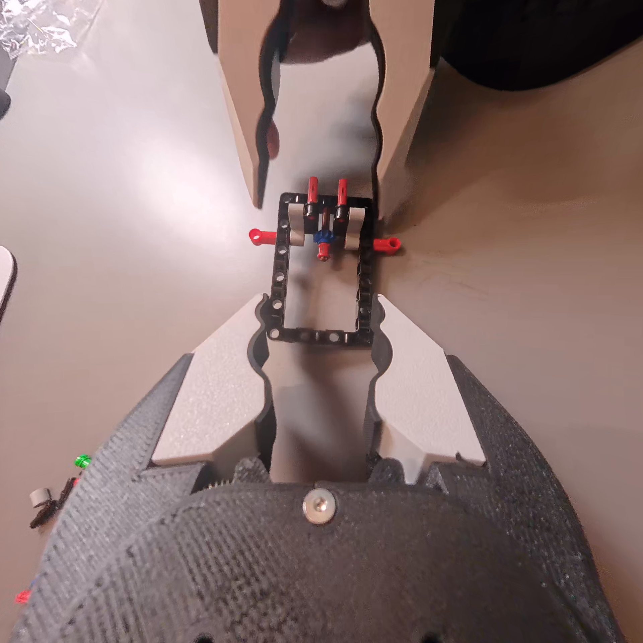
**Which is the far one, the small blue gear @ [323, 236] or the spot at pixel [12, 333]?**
the spot at pixel [12, 333]

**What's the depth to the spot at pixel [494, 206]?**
approximately 6.3 inches

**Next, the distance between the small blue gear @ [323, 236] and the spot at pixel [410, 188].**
approximately 2.7 inches

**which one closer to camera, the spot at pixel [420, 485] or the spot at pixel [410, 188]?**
the spot at pixel [420, 485]

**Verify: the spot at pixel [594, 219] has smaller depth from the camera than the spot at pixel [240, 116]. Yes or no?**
no

